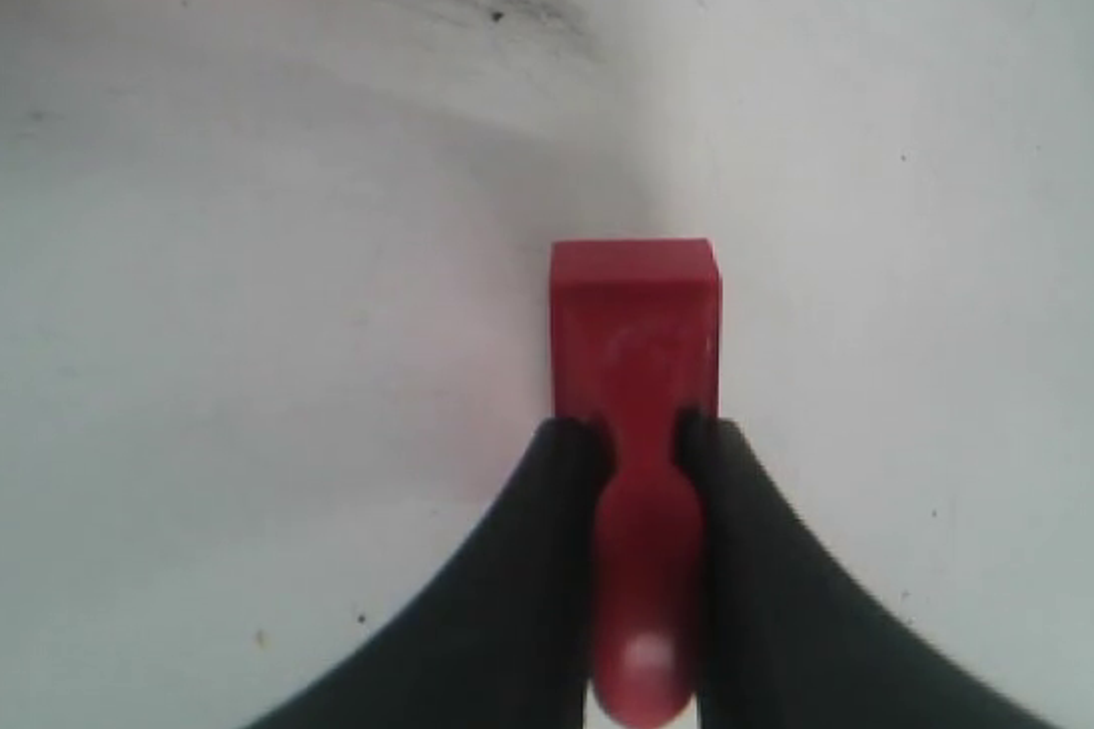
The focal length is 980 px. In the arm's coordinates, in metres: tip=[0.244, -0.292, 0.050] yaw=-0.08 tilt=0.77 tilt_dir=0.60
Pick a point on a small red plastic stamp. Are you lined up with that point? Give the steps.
Small red plastic stamp: pixel (633, 334)
Going straight down, the gripper lands at: (515, 463)
Offset right in the image: about -0.007 m, ignoring height (the point only appears right of the landing spot because of the viewpoint)
Offset up in the image: about 0.020 m
Image right, in the arm's axes = (cos(yaw), sin(yaw)) = (cos(-0.08), sin(-0.08)) = (0.997, -0.080)
Image up, in the arm's axes = (-sin(yaw), cos(yaw)) = (0.080, 0.997)
Move = offset right * image right + offset up * image up = -0.007 * (0.997, -0.080) + 0.020 * (0.080, 0.997) = (-0.005, 0.021) m
Target = tip + move = (0.244, -0.292) + (-0.005, 0.021) = (0.239, -0.271) m
Distance to move = sqrt((-0.005)^2 + 0.021^2) = 0.022 m
Lined up (within 0.02 m)? 0.022 >= 0.02, so no
